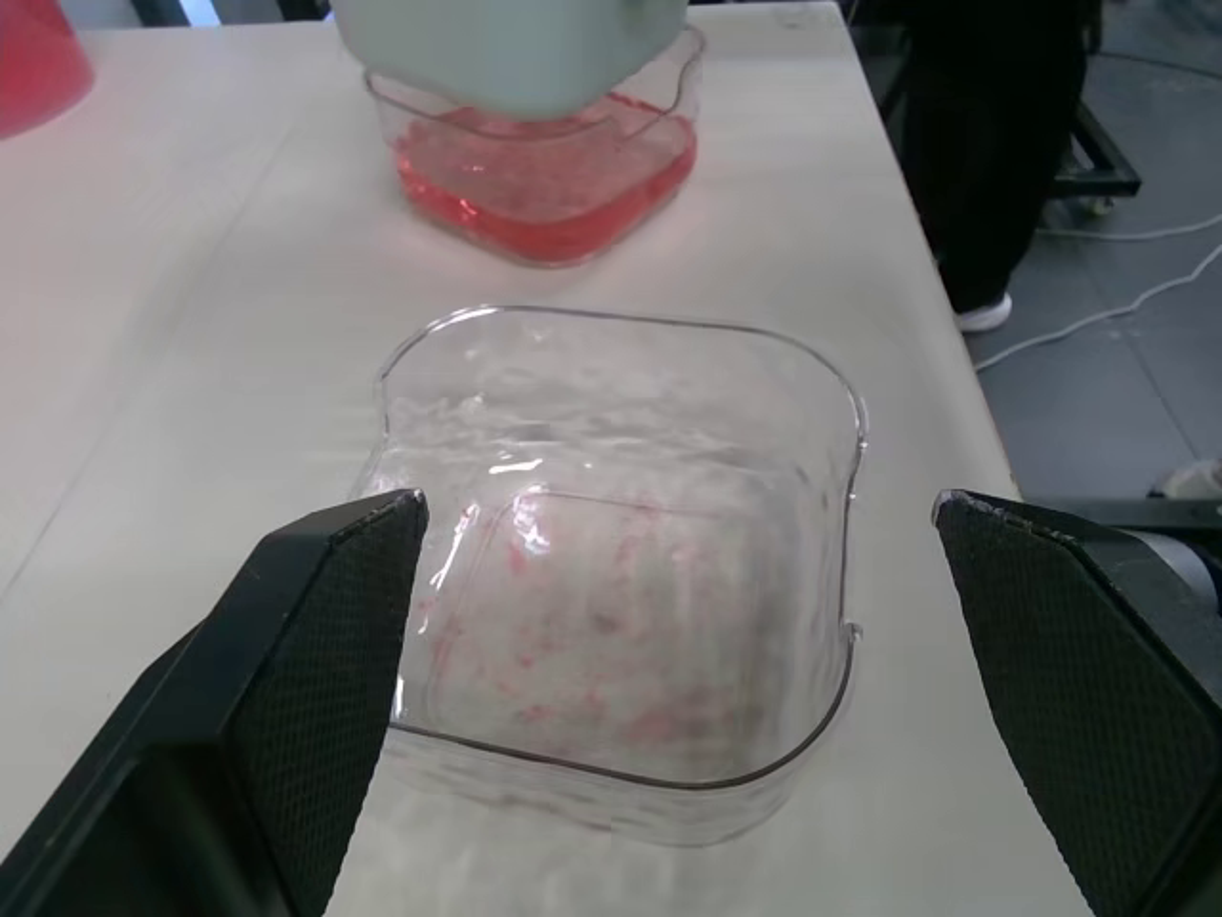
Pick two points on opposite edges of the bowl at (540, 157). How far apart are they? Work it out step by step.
Physical span ≈ 16.4 cm
Edges: (400, 177), (695, 136)
Span in pixels = sqrt((695 - 400)^2 + (177 - 136)^2) = 298 px
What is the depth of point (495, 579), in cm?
27.8
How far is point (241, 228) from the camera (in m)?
0.434
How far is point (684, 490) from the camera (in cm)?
29.9
